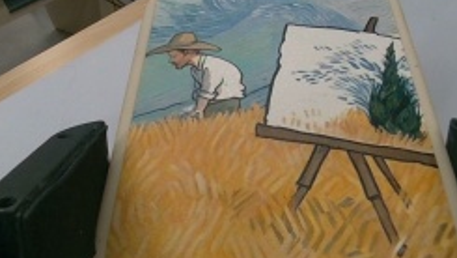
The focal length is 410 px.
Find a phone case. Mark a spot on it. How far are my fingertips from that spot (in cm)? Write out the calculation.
Where the fingertips would meet: pixel (266, 144), depth ≈ 11.4 cm
Phone case: pixel (284, 227), depth ≈ 7.8 cm
Forward = object depth - fingertip depth = 7.8 - 11.4 = -3.6 cm
Right of the fingertips ≈ 0.0 cm
Down from the fingertips ≈ 1.4 cm
Total distance = sqrt(forward^2 + right^2 + down^2) = sqrt((-3.6)^2 + 0.0^2 + 1.4^2) = 3.9 cm
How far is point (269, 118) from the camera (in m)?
0.090
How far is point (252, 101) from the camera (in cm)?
9.3
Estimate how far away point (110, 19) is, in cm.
52.4
